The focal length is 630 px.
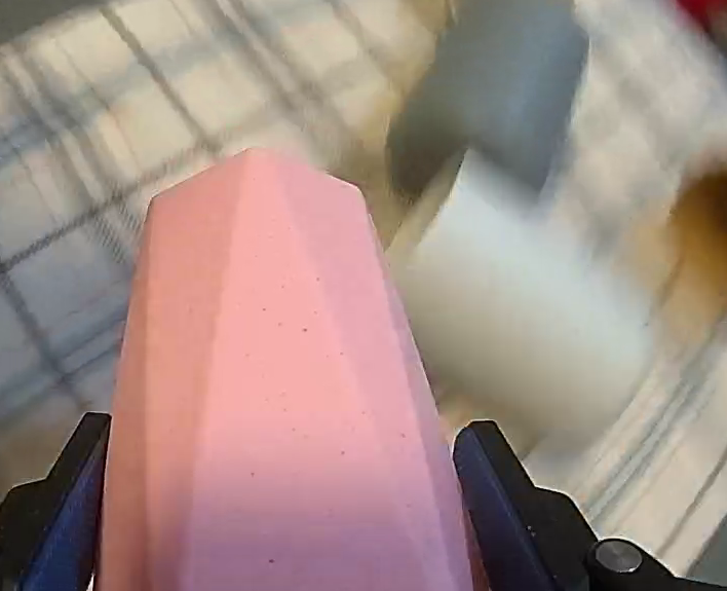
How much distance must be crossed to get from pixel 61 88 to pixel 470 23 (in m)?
0.18

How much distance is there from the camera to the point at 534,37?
251 millimetres

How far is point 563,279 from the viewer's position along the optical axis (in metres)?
0.21

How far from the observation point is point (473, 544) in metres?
0.09

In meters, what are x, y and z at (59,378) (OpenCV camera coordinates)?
(-0.111, 0.032, 0.212)

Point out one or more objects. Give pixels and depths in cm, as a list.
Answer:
- pink faceted cup [277, 457]: 8.5 cm

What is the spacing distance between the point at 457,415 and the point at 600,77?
0.24m

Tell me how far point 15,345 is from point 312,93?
0.17m

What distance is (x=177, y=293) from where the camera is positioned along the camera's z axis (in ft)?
0.34

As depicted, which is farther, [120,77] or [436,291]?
[120,77]

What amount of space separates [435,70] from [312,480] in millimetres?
206

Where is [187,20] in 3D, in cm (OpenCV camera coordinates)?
(-8.2, -13.2, 27.5)

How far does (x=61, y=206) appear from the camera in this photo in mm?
231

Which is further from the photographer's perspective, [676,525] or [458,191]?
[676,525]

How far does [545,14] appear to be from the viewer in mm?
258

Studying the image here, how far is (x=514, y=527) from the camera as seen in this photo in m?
0.08

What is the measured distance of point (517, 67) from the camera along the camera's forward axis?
242mm

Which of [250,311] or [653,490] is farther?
[653,490]
